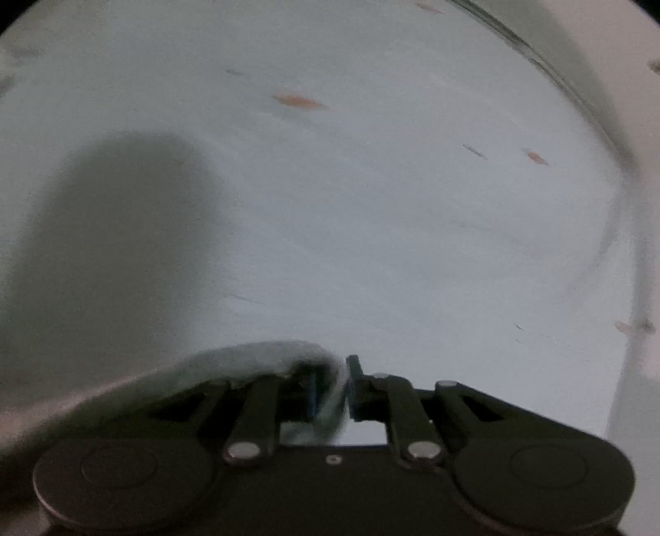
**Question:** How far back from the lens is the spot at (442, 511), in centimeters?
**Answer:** 3.8 centimeters.

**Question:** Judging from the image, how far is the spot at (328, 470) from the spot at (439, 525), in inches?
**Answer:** 0.9 inches.

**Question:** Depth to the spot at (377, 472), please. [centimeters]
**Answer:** 5.0 centimeters.

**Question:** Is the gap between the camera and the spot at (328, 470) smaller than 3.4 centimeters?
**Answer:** No.

